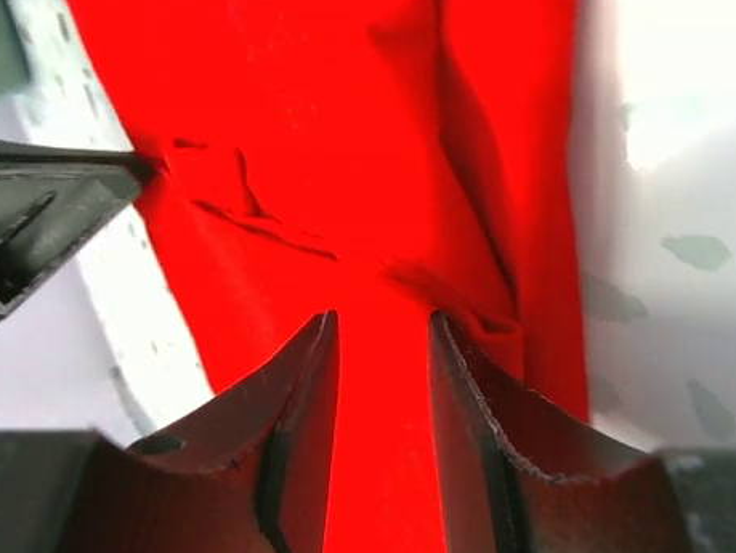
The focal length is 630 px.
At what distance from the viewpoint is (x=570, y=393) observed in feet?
0.425

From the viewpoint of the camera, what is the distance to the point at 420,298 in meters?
0.156

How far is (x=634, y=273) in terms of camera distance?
11.2 centimetres

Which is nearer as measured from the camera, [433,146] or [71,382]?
[433,146]

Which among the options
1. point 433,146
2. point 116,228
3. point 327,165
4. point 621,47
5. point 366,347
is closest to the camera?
point 621,47

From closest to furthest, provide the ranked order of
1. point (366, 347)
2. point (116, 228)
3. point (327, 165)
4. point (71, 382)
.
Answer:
point (327, 165) < point (366, 347) < point (116, 228) < point (71, 382)

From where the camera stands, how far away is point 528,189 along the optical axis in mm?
113

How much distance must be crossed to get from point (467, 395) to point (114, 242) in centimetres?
47.3

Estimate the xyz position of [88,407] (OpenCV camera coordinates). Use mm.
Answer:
(-377, 177, 869)

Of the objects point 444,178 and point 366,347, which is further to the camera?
point 366,347

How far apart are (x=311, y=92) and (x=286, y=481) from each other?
3.82 inches

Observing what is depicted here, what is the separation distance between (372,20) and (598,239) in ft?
0.198

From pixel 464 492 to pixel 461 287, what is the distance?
0.193ft

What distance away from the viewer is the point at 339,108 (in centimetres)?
14.0

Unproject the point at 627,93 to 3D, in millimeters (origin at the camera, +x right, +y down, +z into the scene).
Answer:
(42, -29, 98)

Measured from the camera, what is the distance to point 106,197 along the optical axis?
266mm

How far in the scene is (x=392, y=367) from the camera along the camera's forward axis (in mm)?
185

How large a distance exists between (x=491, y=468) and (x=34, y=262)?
10.47 inches

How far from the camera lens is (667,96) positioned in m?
0.093

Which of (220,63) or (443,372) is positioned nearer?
(443,372)

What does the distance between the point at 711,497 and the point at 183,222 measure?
10.18 inches

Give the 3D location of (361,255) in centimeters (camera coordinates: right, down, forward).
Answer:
(-0.2, -0.6, 16.7)

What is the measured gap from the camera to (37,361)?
0.802m
